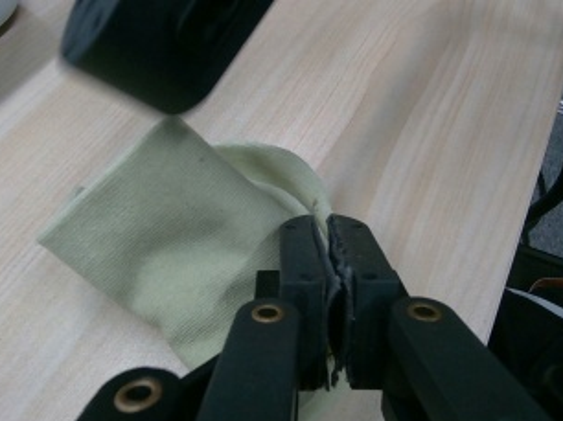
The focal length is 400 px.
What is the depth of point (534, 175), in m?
0.150
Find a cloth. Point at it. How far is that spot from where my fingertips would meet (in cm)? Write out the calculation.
Where the fingertips would meet: pixel (323, 247), depth ≈ 11.4 cm
Cloth: pixel (166, 234), depth ≈ 9.1 cm
Ahead = object depth − fingertip depth = 9.1 − 11.4 = -2.3 cm
Right of the fingertips ≈ -3.8 cm
Down from the fingertips ≈ -0.4 cm
Distance = √(ahead² + right² + down²) = √((-2.3)² + (-3.8)² + (-0.4)²) = 4.5 cm
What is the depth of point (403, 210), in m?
0.144
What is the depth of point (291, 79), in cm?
17.3
